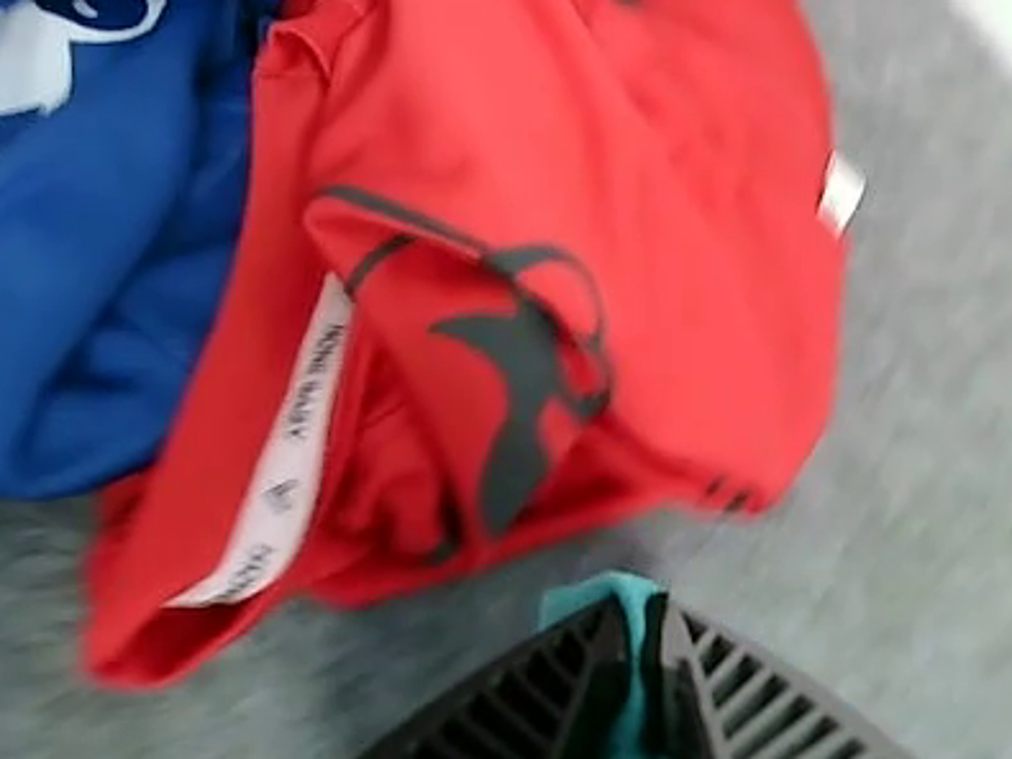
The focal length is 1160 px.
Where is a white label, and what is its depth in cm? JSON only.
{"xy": [277, 506], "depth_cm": 19.6}
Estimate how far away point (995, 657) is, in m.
0.278
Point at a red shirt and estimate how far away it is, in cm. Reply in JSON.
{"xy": [529, 314], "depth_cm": 19.8}
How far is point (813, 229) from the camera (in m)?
0.249
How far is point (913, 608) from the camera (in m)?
0.273
